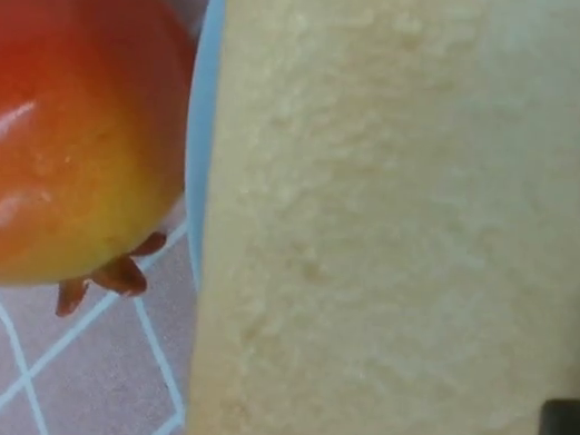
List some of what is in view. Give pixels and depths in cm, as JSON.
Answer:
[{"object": "top slice", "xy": [523, 178], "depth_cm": 11.4}]

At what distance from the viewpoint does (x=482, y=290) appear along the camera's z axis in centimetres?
11.8

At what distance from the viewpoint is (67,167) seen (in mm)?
199

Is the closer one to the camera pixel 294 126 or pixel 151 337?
pixel 294 126

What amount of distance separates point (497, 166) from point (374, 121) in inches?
0.68

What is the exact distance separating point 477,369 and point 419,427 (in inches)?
0.45

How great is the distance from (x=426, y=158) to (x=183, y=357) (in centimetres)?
13.5

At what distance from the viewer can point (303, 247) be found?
0.432ft

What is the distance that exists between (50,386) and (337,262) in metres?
0.165

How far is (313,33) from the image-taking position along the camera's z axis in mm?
129

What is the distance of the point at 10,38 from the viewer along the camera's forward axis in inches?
7.76

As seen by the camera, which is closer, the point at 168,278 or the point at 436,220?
the point at 436,220

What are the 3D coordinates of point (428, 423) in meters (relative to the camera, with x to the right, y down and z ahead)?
(0.017, 0.026, 0.124)

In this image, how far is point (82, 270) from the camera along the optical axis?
0.219 metres

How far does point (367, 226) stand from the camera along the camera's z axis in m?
0.126

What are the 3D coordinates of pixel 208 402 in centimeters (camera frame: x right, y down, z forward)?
(-1.1, 2.6, 14.3)

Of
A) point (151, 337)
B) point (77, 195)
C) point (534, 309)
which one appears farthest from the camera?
point (151, 337)

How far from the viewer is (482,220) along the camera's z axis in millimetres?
117
